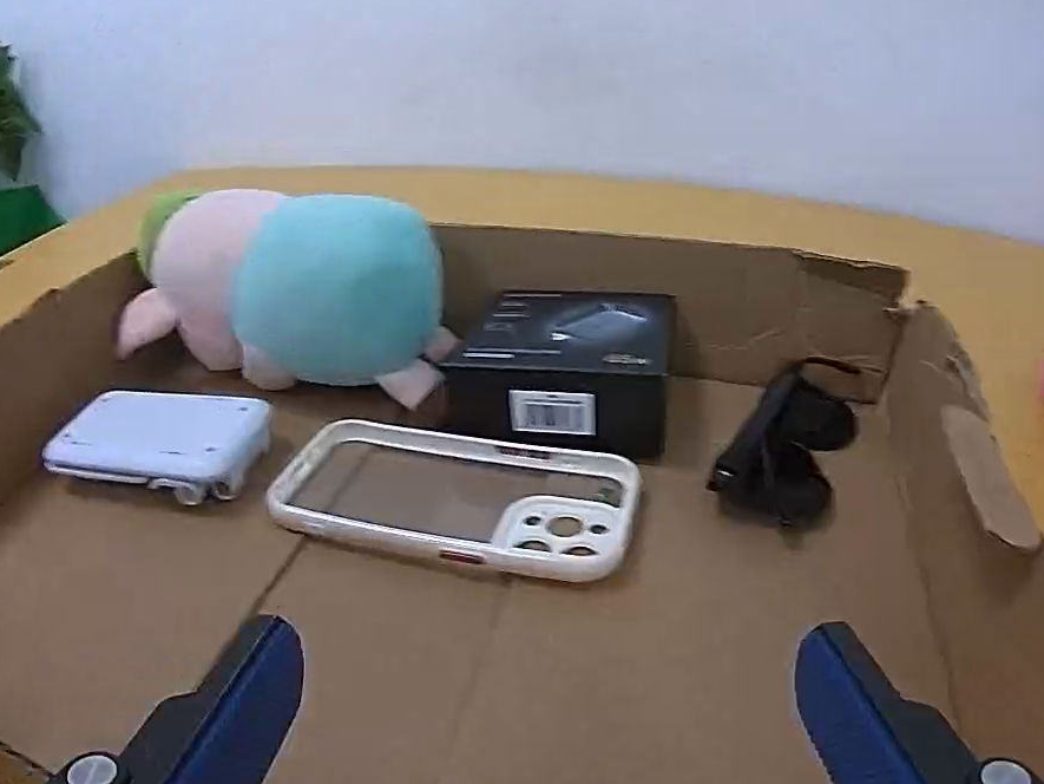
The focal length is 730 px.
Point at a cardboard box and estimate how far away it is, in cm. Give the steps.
Location: (564, 368)
Edges: (449, 359), (667, 378)
Span in pixels = sqrt((667 - 449)^2 + (378 - 359)^2) = 219 px
True span: about 9.8 cm
Depth = focal length * true span / span in pixels = 730 * 9.8 / 219 = 32.7 cm
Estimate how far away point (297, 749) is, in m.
0.197
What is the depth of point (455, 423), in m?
0.334
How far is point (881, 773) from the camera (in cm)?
7.6
